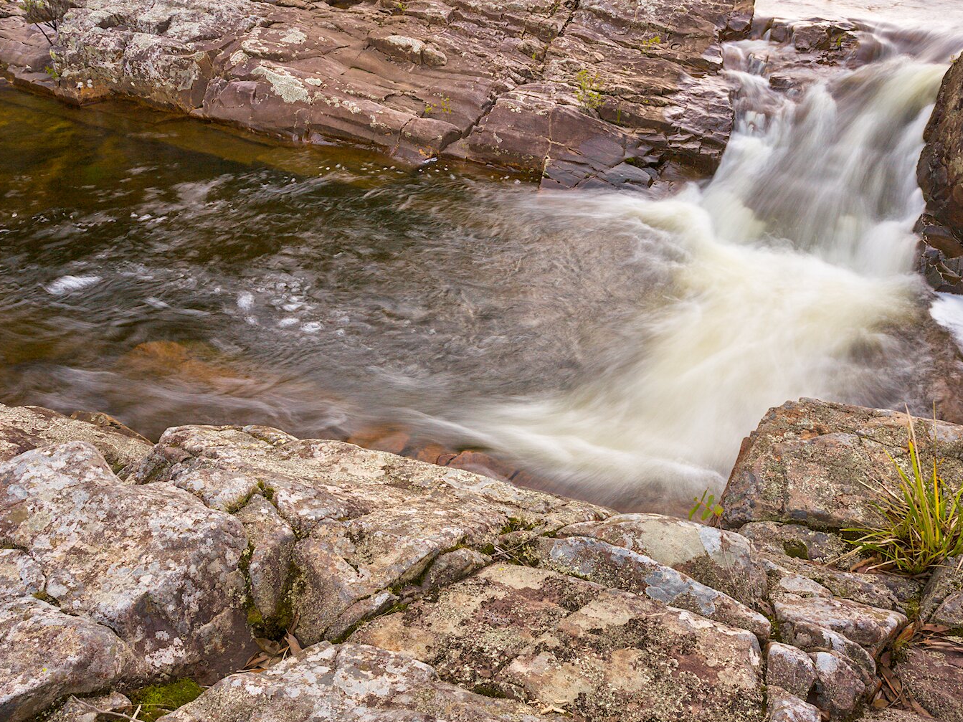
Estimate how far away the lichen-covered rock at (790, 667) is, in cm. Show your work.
Endpoints: (765, 657), (815, 679)
True span ≈ 19.5 cm
Span in pixels = sqrt((815 - 765)^2 + (679 - 657)^2) = 55 px
Focal length ≈ 690 px
Distance = focal length * true span / span in pixels = 690 * 19.5 / 55 = 244.6 cm
